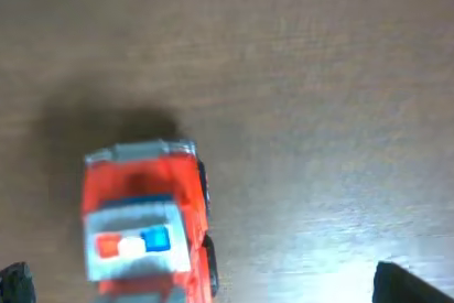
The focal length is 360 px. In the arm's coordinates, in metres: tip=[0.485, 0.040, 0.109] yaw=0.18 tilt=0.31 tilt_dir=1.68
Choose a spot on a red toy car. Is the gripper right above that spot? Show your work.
Red toy car: at (149, 248)
Spot straight below the gripper: (191, 221)
Offset right in the picture ≈ -0.016 m
Offset up in the picture ≈ -0.007 m
Picture right, in the arm's axes = (cos(yaw), sin(yaw)) = (cos(0.18), sin(0.18)) = (0.984, 0.179)
Picture up, in the arm's axes = (-sin(yaw), cos(yaw)) = (-0.179, 0.984)
Move = offset right * picture right + offset up * picture up = -0.016 * (0.984, 0.179) + (-0.007) * (-0.179, 0.984) = (-0.014, -0.010) m
Goal = tip + move = (0.485, 0.040) + (-0.014, -0.010) = (0.471, 0.030) m
Distance to move = sqrt((-0.014)^2 + (-0.010)^2) = 0.017 m
Lined up (within 0.02 m)? 0.017 < 0.02, so yes
